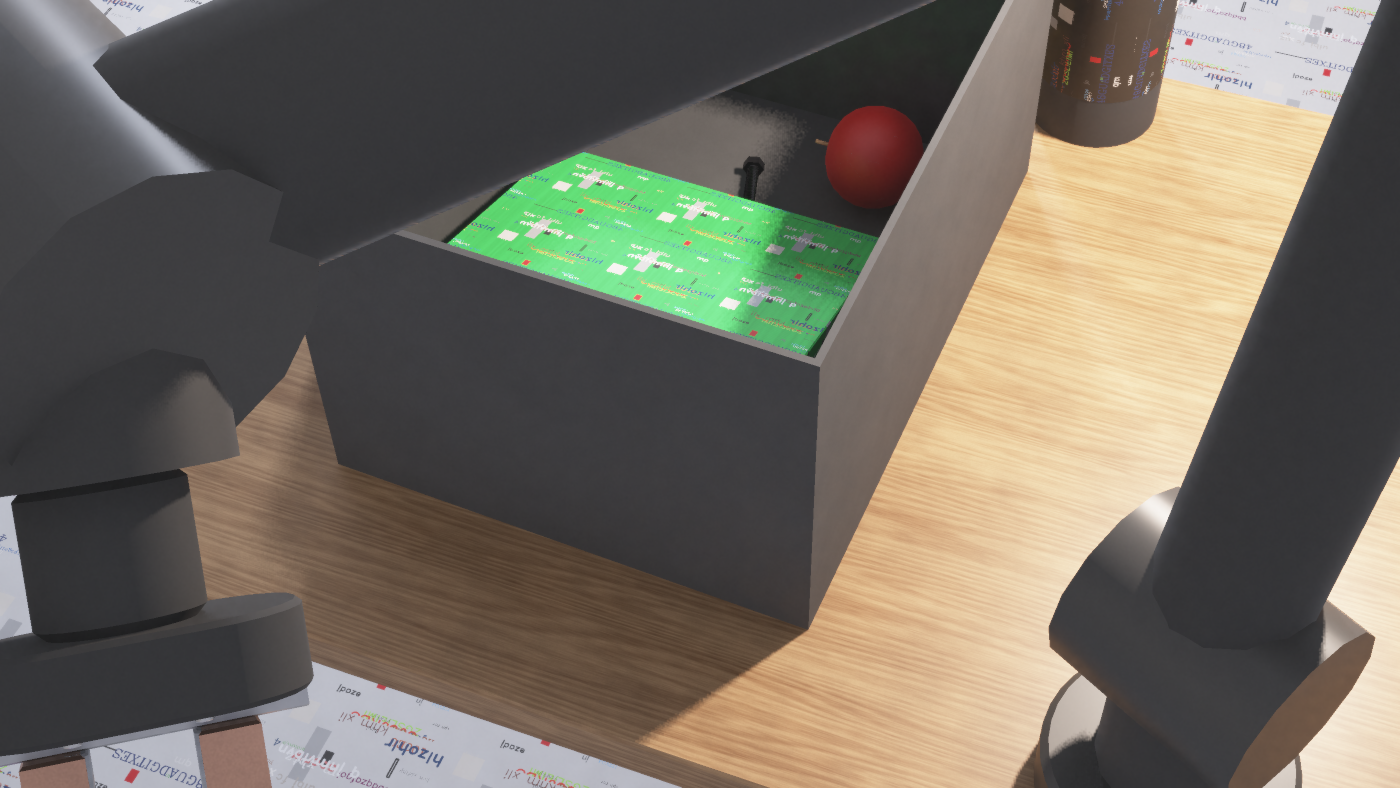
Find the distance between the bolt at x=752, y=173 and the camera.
~50.9in
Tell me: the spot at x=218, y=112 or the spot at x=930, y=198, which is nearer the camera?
the spot at x=218, y=112
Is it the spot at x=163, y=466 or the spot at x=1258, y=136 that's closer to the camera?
the spot at x=163, y=466
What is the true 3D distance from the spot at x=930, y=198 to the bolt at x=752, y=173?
~11.1in
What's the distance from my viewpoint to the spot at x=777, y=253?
~45.5in
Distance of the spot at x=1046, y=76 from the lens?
~51.3in
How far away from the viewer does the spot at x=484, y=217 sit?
~45.6in
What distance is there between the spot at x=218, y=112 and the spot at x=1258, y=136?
~38.5in
